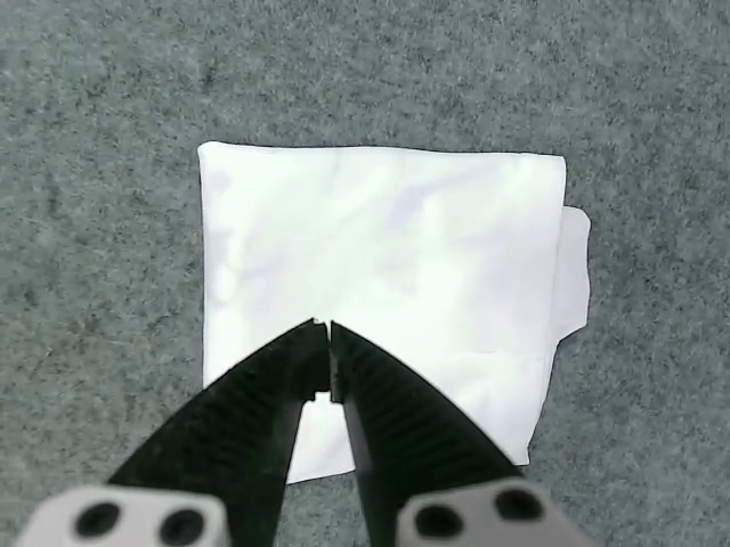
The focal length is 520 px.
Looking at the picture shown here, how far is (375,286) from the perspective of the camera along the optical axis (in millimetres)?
222

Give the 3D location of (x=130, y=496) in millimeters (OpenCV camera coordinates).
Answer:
(-33, 34, 76)

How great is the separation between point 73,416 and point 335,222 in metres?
0.146

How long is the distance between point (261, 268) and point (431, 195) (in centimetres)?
7.8

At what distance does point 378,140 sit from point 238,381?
158 millimetres

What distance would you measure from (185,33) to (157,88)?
0.026 metres

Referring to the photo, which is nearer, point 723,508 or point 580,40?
point 580,40

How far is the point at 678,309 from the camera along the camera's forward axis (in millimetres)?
272

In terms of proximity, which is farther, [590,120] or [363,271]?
[590,120]

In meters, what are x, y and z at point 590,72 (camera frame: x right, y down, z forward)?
(0.112, -0.094, 0.251)

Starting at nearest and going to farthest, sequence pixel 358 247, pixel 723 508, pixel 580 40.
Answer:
1. pixel 358 247
2. pixel 580 40
3. pixel 723 508

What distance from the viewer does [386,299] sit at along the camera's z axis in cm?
22.4

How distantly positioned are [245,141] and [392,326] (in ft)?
0.344

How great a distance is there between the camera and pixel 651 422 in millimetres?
276

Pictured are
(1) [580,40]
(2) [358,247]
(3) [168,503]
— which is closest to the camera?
(3) [168,503]

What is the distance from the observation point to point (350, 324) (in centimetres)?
22.3

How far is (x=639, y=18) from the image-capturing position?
0.251m

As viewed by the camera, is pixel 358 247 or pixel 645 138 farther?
pixel 645 138

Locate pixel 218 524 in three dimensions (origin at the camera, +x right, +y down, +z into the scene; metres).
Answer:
(-0.020, 0.036, 0.073)

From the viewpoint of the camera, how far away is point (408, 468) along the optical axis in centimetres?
8.7

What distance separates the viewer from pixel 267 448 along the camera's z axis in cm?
9.2

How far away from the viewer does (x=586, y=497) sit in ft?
0.898

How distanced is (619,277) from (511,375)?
8.5 cm
